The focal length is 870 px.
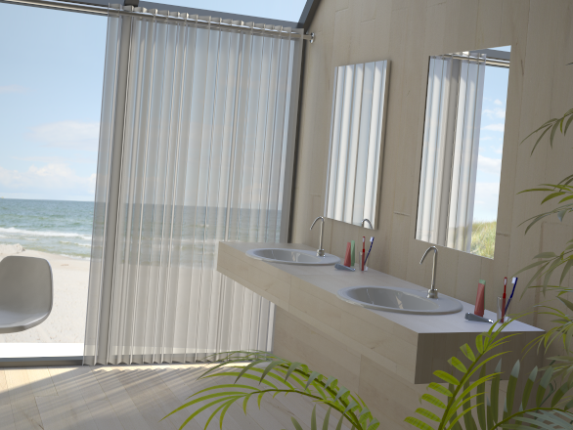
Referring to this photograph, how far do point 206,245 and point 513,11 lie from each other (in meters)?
2.56

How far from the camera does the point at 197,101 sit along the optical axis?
16.9ft

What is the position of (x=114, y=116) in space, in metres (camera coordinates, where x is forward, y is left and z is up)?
(5.02, 0.99, 0.57)

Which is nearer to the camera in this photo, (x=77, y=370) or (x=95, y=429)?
(x=95, y=429)

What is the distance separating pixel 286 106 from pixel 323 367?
5.46 ft

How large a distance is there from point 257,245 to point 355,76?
3.80ft

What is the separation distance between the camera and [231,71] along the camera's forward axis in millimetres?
5219

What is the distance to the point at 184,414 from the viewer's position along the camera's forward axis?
4.40 metres

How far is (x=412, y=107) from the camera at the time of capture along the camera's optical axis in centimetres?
413

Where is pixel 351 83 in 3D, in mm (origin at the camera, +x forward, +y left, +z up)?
(4736, -359, 726)

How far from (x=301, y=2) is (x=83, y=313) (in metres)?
6.63

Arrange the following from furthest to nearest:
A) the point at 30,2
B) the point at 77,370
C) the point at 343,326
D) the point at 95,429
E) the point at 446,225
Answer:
the point at 77,370 > the point at 30,2 > the point at 95,429 > the point at 446,225 > the point at 343,326

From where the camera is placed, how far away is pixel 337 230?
489 centimetres

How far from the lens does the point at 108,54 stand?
4951 millimetres

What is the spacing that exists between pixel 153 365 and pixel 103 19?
35.1 ft

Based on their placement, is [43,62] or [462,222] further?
[43,62]

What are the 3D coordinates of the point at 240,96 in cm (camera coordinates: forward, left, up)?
(527, 28, 73)

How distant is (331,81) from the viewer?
5.05m

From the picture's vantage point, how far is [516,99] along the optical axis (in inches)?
132

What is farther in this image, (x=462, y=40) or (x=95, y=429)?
(x=95, y=429)

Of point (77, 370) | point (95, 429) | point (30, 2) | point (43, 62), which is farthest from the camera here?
point (43, 62)

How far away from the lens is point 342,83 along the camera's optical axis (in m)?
4.85

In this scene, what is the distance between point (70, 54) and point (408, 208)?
1176 cm
